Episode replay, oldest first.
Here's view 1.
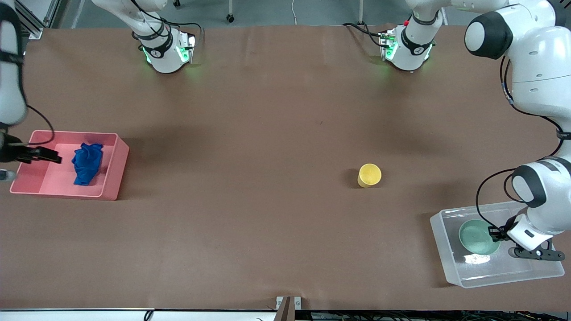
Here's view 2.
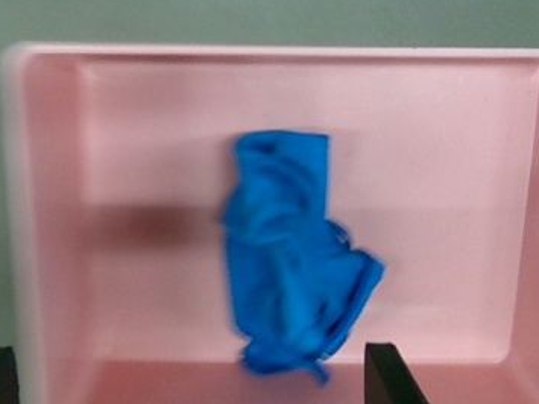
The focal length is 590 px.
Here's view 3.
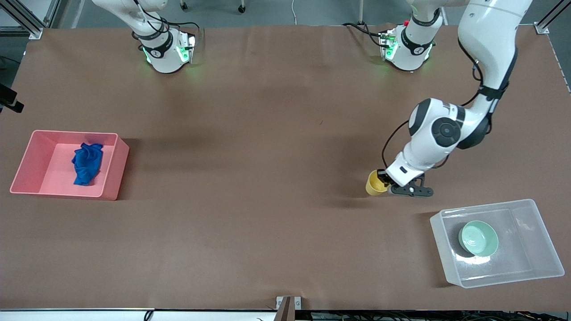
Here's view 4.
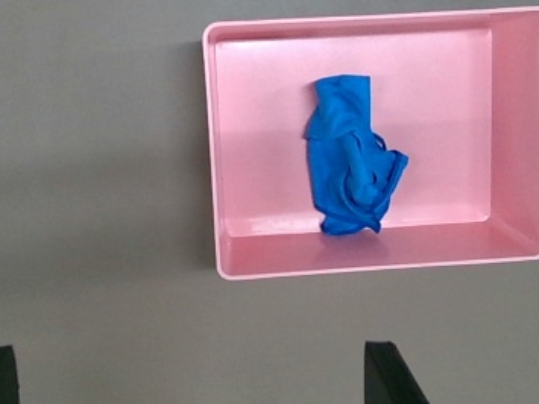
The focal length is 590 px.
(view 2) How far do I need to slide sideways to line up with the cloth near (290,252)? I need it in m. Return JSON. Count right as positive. {"right_m": 0.047}
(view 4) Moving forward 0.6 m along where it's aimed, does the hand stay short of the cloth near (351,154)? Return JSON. {"estimate": false}
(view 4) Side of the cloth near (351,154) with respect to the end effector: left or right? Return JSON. {"estimate": "right"}
